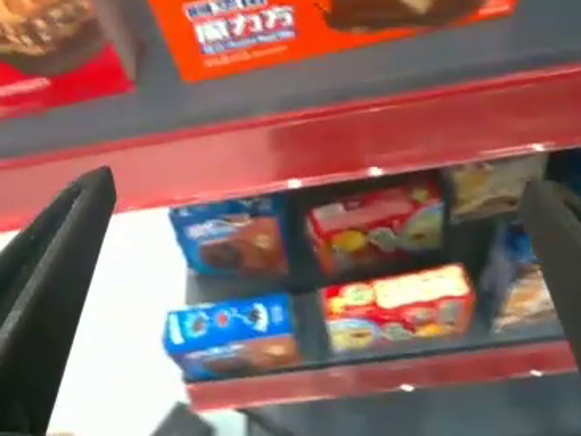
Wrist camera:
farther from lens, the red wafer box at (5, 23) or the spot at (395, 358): the spot at (395, 358)
